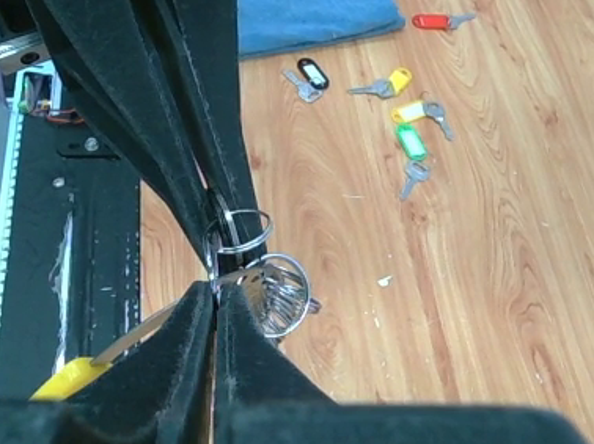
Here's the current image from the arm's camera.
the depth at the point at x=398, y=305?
57.6 cm.
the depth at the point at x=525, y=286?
61.1 cm.
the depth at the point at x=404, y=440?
3.3 cm.
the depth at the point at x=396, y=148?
66.4 cm.
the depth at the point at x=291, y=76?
68.8 cm.
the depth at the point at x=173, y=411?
7.3 cm.
